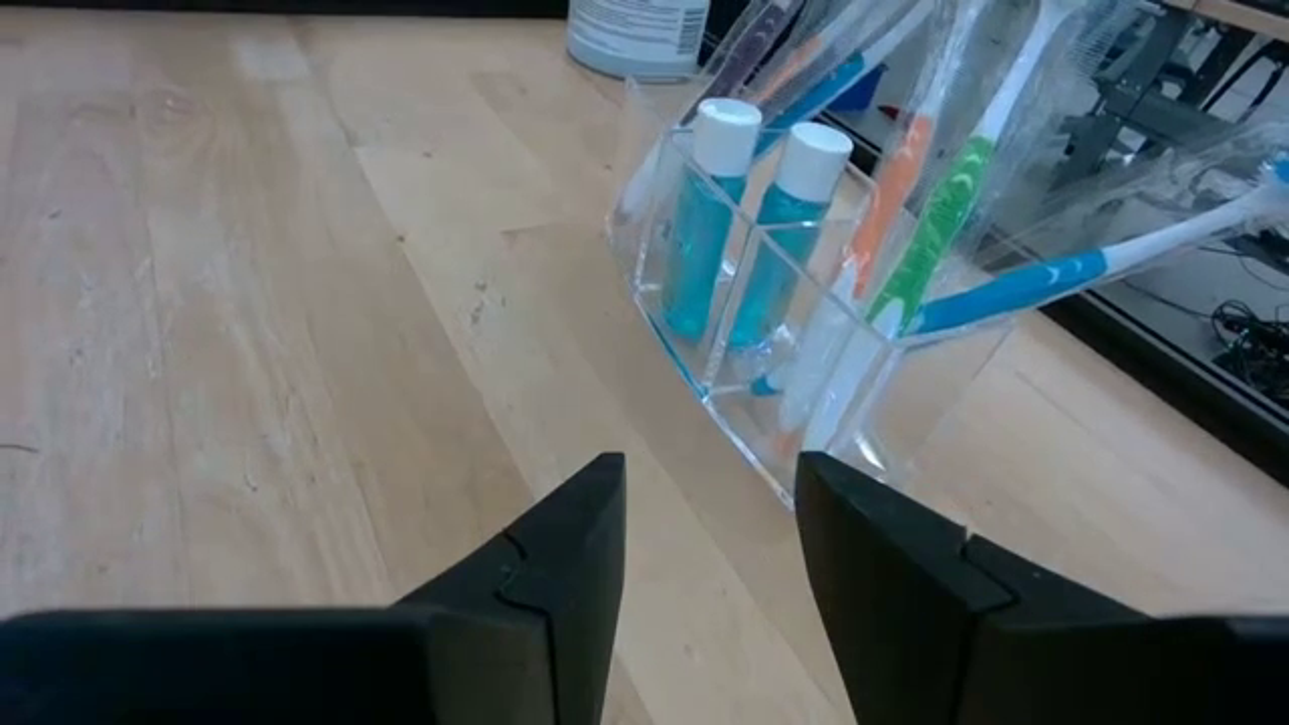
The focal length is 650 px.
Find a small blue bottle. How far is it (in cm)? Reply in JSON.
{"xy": [728, 123], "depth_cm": 21.8}
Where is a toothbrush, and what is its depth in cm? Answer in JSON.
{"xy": [1032, 284], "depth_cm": 18.2}
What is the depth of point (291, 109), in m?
0.37
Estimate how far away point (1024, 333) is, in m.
0.33
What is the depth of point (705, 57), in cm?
54.0
